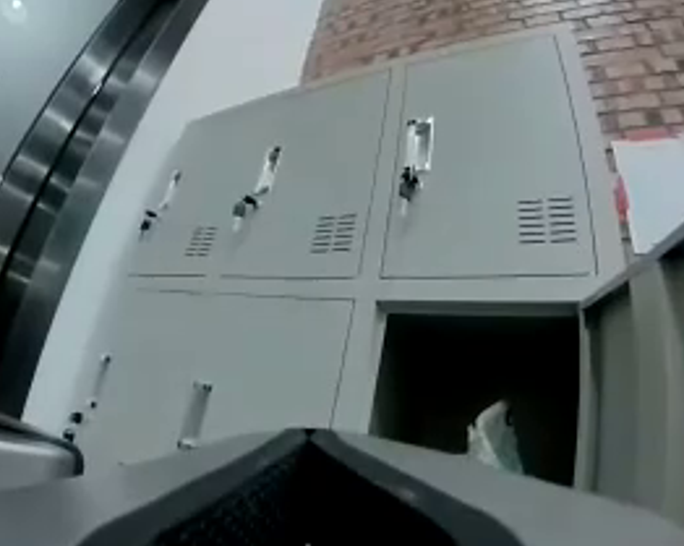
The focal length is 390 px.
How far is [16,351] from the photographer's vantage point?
0.620 m

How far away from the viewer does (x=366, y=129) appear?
63.3 cm

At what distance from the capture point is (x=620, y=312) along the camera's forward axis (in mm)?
327

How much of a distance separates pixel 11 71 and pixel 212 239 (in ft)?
2.366

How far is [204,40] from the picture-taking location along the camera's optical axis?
1.015 meters

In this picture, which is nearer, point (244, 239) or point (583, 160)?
point (583, 160)

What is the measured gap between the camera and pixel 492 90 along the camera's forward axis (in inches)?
21.54

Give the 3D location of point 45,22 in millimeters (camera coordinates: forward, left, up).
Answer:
(775, 794, 660)

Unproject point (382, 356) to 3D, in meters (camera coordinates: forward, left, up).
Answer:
(0.514, -0.053, -0.110)

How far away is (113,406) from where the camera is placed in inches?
25.59

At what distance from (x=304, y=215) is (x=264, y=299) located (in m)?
0.147

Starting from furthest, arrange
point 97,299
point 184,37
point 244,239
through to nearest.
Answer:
point 184,37 > point 97,299 > point 244,239

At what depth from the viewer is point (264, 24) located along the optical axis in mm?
1242

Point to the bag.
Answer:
[497, 437]

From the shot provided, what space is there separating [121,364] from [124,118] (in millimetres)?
559

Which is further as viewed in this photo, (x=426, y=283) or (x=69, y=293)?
(x=69, y=293)

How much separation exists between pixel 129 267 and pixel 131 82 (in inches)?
17.93

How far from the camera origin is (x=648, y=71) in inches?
33.20
